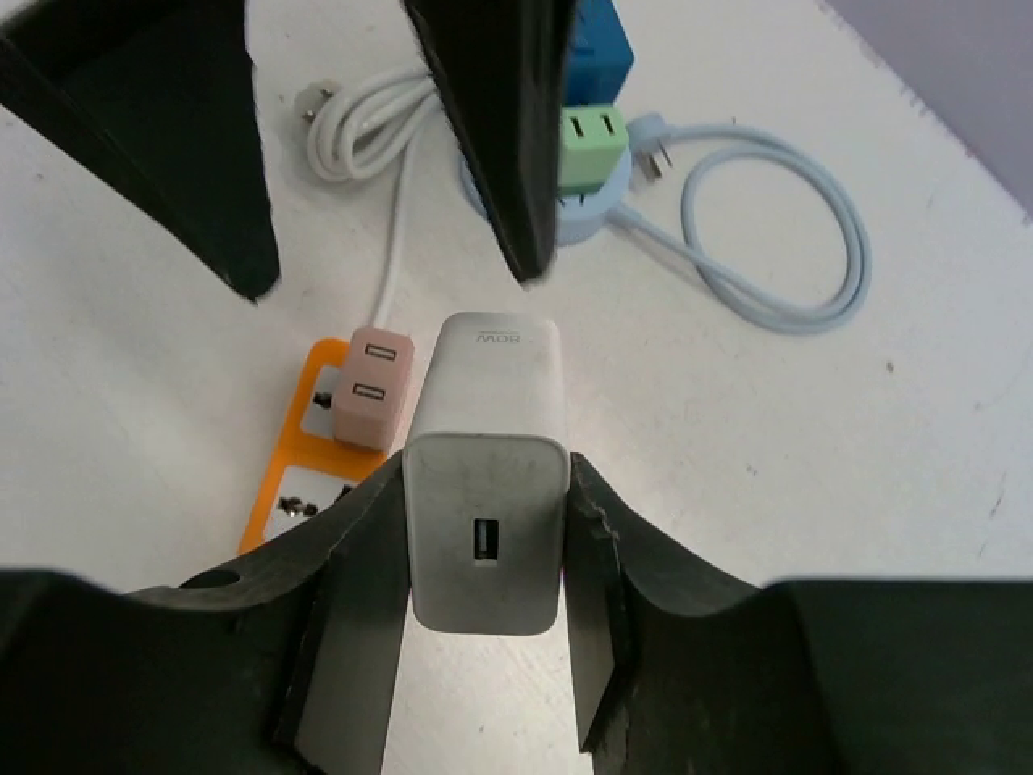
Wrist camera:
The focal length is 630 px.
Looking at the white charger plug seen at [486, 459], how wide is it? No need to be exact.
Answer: Around 0.03 meters
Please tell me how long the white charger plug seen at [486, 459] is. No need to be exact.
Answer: Around 0.08 meters
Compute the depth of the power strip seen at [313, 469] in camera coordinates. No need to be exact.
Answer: Around 0.28 meters
